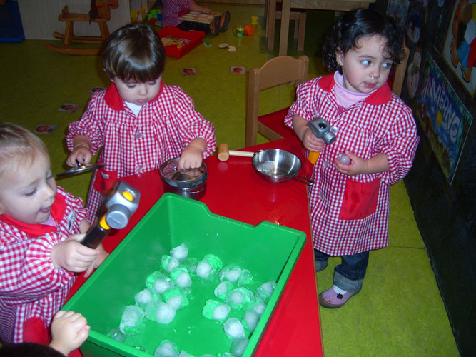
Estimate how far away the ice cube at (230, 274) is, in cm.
97.6
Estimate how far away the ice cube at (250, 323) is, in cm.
86.5
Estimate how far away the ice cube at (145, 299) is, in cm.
92.3
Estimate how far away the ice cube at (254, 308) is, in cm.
89.8
